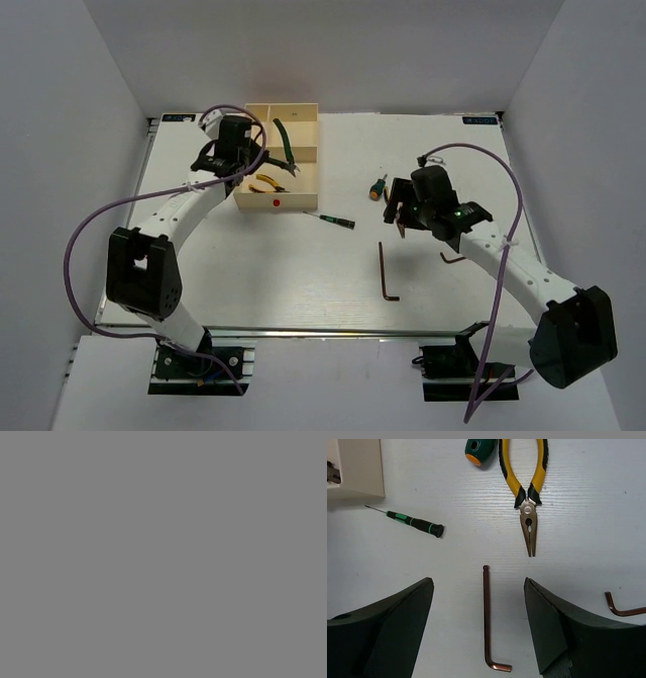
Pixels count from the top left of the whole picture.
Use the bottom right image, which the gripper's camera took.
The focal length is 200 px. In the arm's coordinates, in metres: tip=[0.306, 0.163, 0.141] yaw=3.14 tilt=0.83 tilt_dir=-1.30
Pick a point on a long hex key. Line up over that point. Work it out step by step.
Long hex key: pixel (486, 624)
Where the gripper would land: (508, 564)
Gap right in the image ≈ -0.030 m
Gap up in the image ≈ -0.089 m
Image right, in the arm's axes = (cos(yaw), sin(yaw)) = (cos(3.14), sin(3.14)) = (-1.000, 0.002)
Image up, in the arm's axes = (-sin(yaw), cos(yaw)) = (-0.002, -1.000)
Move = gap right × image right + gap up × image up = -0.030 × (-1.000, 0.002) + (-0.089) × (-0.002, -1.000) = (0.030, 0.089) m
Target = tip + move = (0.306, 0.163) + (0.030, 0.089) = (0.336, 0.252) m
Distance to move = √(0.030² + 0.089²) = 0.094 m
Lined up before the move (within 0.02 m)? 0.094 ≥ 0.02, so no
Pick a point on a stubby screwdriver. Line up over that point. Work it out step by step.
Stubby screwdriver: pixel (477, 449)
Where the gripper would land: (508, 564)
Gap right in the image ≈ -0.033 m
Gap up in the image ≈ 0.142 m
Image right, in the arm's axes = (cos(yaw), sin(yaw)) = (cos(3.14), sin(3.14)) = (-1.000, 0.002)
Image up, in the arm's axes = (-sin(yaw), cos(yaw)) = (-0.002, -1.000)
Move = gap right × image right + gap up × image up = -0.033 × (-1.000, 0.002) + 0.142 × (-0.002, -1.000) = (0.033, -0.142) m
Target = tip + move = (0.306, 0.163) + (0.033, -0.142) = (0.339, 0.021) m
Distance to move = √(0.033² + (-0.142)²) = 0.146 m
Lined up before the move (within 0.02 m)? 0.146 ≥ 0.02, so no
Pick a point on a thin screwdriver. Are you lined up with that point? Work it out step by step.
Thin screwdriver: pixel (412, 523)
Where the gripper would land: (508, 564)
Gap right in the image ≈ -0.141 m
Gap up in the image ≈ 0.059 m
Image right, in the arm's axes = (cos(yaw), sin(yaw)) = (cos(3.14), sin(3.14)) = (-1.000, 0.002)
Image up, in the arm's axes = (-sin(yaw), cos(yaw)) = (-0.002, -1.000)
Move = gap right × image right + gap up × image up = -0.141 × (-1.000, 0.002) + 0.059 × (-0.002, -1.000) = (0.141, -0.059) m
Target = tip + move = (0.306, 0.163) + (0.141, -0.059) = (0.447, 0.104) m
Distance to move = √(0.141² + (-0.059)²) = 0.153 m
Lined up (within 0.02 m)? 0.153 ≥ 0.02, so no
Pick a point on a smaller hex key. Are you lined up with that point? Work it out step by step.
Smaller hex key: pixel (625, 613)
Where the gripper would land: (508, 564)
Gap right in the image ≈ 0.148 m
Gap up in the image ≈ -0.055 m
Image right, in the arm's axes = (cos(yaw), sin(yaw)) = (cos(3.14), sin(3.14)) = (-1.000, 0.002)
Image up, in the arm's axes = (-sin(yaw), cos(yaw)) = (-0.002, -1.000)
Move = gap right × image right + gap up × image up = 0.148 × (-1.000, 0.002) + (-0.055) × (-0.002, -1.000) = (-0.148, 0.055) m
Target = tip + move = (0.306, 0.163) + (-0.148, 0.055) = (0.158, 0.218) m
Distance to move = √((-0.148)² + 0.055²) = 0.158 m
Lined up (within 0.02 m)? 0.158 ≥ 0.02, so no
